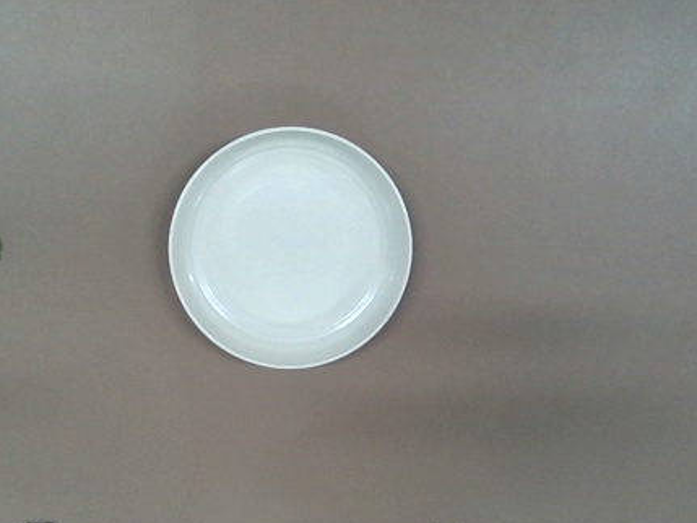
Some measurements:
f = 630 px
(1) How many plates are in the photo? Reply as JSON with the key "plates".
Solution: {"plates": 1}
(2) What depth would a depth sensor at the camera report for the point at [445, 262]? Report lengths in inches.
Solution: Approximately 21.8 in.
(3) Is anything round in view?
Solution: Yes, something round is visible.
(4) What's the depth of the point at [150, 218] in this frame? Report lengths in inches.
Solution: Approximately 20.4 in.
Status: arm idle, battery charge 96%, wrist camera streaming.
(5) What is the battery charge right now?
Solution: The battery charge is 96%.
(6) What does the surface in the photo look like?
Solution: It is a plain, smooth, grey-brown surface.
